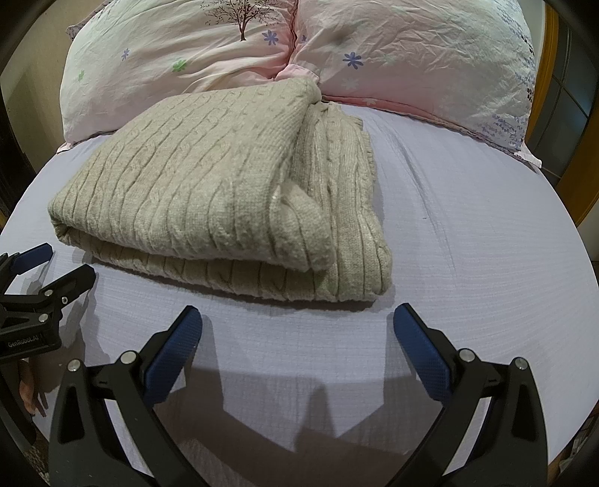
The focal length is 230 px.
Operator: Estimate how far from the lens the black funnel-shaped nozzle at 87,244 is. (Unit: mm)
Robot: black funnel-shaped nozzle not visible
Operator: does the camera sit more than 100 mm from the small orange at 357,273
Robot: no small orange in view
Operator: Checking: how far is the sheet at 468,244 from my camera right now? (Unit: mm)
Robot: about 133 mm
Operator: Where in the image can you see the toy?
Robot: not visible
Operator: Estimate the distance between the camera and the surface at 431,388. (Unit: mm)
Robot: about 61 mm
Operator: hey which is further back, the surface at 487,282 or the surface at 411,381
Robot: the surface at 487,282
